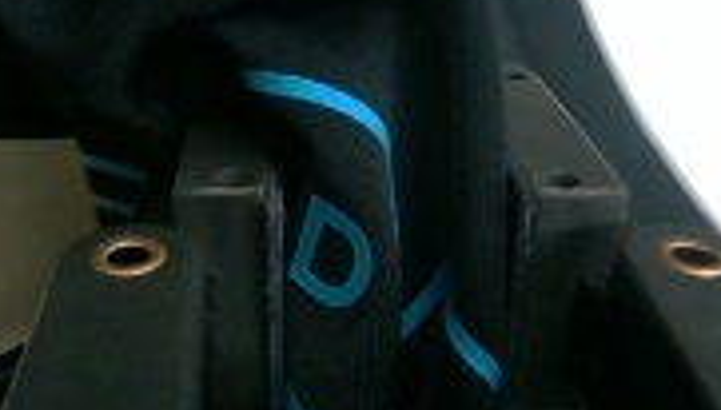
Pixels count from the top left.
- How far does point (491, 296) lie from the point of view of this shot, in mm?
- roughly 94 millimeters
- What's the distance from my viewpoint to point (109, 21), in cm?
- roughly 9 centimeters
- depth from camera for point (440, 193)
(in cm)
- roughly 10 centimeters
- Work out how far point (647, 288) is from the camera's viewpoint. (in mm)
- roughly 76 millimeters
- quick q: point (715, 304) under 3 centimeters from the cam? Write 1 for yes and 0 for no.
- 0
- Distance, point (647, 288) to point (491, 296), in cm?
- roughly 2 centimeters
